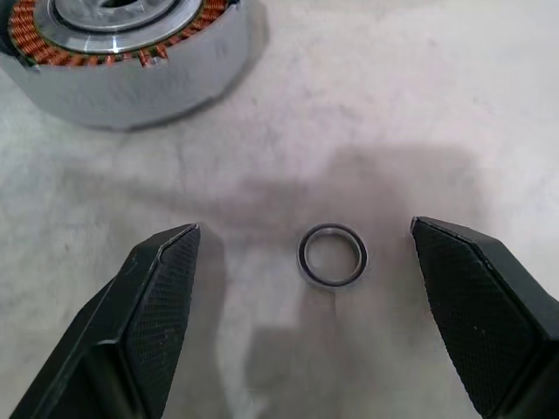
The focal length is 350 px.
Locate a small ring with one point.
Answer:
(333, 256)

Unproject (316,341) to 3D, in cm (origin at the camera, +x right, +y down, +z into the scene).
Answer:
(1.1, 3.7, 9.5)

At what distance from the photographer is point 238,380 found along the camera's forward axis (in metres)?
0.09

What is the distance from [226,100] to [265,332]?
0.09 metres

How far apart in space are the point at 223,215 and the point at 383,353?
6.3 centimetres

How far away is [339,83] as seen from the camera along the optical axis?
14.0cm

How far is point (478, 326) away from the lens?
0.07 meters

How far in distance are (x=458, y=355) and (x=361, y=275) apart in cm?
3.3

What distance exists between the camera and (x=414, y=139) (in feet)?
0.42

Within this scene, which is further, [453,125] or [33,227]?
[453,125]

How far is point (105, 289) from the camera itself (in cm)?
6.8

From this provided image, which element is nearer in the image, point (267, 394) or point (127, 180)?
point (267, 394)

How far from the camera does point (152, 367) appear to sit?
67mm

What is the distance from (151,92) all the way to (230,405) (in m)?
0.10

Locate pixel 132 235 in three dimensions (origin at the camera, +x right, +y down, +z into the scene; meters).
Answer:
(-0.045, 0.008, 0.109)

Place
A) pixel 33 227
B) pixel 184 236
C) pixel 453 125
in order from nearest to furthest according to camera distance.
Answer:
pixel 184 236, pixel 33 227, pixel 453 125

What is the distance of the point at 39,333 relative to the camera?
0.10 metres

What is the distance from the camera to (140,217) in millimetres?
112
